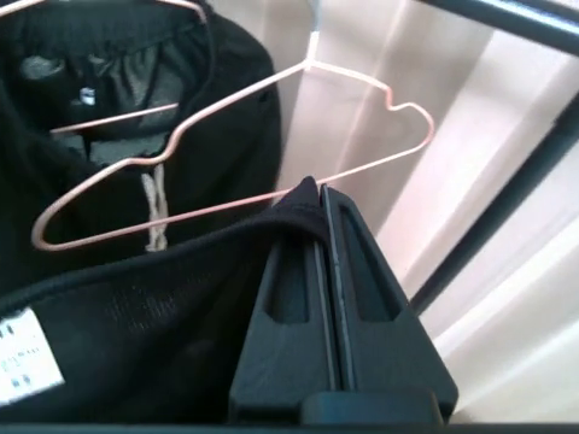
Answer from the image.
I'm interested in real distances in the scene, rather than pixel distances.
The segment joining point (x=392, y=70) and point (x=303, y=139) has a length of 19.4cm.
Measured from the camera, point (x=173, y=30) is 39.8cm away.
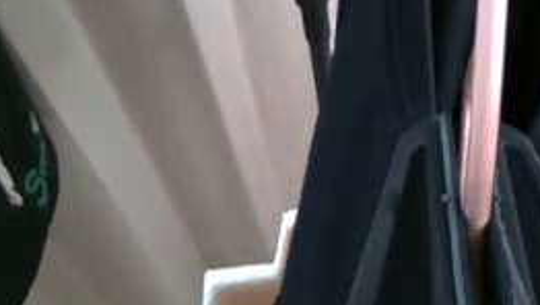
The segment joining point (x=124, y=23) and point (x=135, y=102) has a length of 13.7cm.
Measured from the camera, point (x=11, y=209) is 58.6cm away.
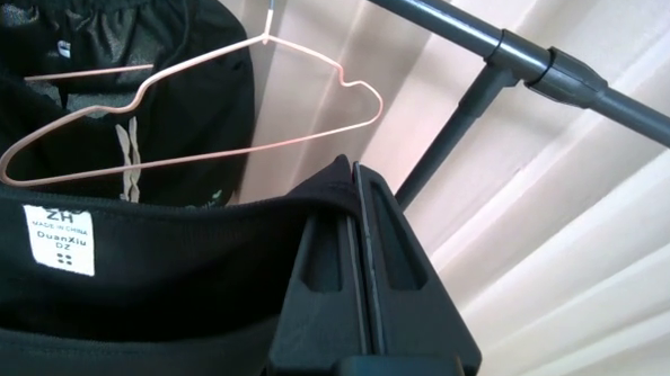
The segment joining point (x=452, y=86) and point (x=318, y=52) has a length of 20.9cm.
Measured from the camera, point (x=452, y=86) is 52.7cm away.
